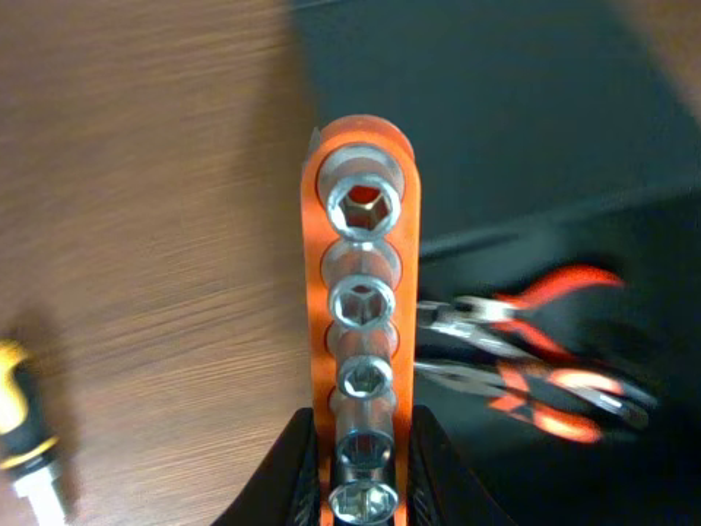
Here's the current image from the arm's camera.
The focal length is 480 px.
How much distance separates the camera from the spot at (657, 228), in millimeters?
296
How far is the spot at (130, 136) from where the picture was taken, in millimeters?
293
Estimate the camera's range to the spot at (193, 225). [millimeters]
296
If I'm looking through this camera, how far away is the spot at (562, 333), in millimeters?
309
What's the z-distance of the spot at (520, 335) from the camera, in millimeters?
299
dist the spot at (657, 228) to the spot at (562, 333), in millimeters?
90
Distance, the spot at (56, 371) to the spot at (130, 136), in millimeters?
149
